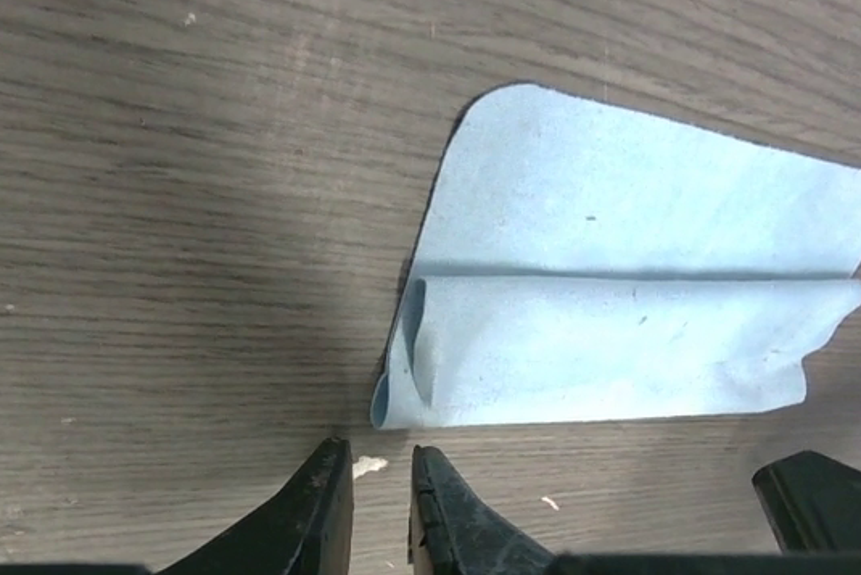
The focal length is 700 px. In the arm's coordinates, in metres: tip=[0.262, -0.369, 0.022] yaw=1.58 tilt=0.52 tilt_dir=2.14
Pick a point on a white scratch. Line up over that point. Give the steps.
White scratch: at (367, 464)
Going straight down, the gripper lands at: (367, 448)
Offset right in the picture ≈ 0.000 m
Offset up in the picture ≈ -0.005 m
Picture right, in the arm's axes = (cos(yaw), sin(yaw)) = (cos(1.58), sin(1.58)) = (-0.009, 1.000)
Picture up, in the arm's axes = (-sin(yaw), cos(yaw)) = (-1.000, -0.009)
Move = offset right × picture right + offset up × picture up = 0.000 × (-0.009, 1.000) + (-0.005) × (-1.000, -0.009) = (0.005, 0.000) m
Target = tip + move = (0.262, -0.369) + (0.005, 0.000) = (0.267, -0.369) m
Distance to move = √(0.005² + 0.000²) = 0.005 m
Lined up already (within 0.02 m)? 0.005 < 0.02, so yes
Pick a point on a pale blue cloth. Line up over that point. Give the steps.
Pale blue cloth: at (642, 247)
Going straight down, the gripper lands at: (367, 448)
Offset right in the picture ≈ 0.064 m
Offset up in the picture ≈ 0.037 m
Picture right, in the arm's axes = (cos(yaw), sin(yaw)) = (cos(1.58), sin(1.58)) = (-0.009, 1.000)
Picture up, in the arm's axes = (-sin(yaw), cos(yaw)) = (-1.000, -0.009)
Move = offset right × picture right + offset up × picture up = 0.064 × (-0.009, 1.000) + 0.037 × (-1.000, -0.009) = (-0.038, 0.064) m
Target = tip + move = (0.262, -0.369) + (-0.038, 0.064) = (0.224, -0.305) m
Distance to move = √((-0.038)² + 0.064²) = 0.074 m
Lined up already (within 0.02 m)? 0.074 ≥ 0.02, so no
